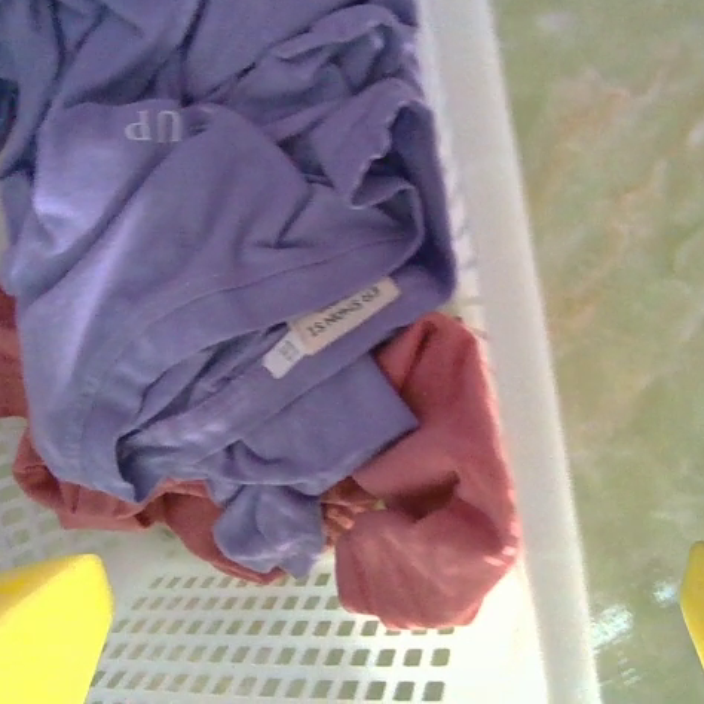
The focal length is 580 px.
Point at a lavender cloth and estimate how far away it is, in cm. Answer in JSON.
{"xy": [220, 168], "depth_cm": 20.1}
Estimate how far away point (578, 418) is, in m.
0.241
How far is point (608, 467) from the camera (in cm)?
24.0
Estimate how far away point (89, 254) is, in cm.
19.7
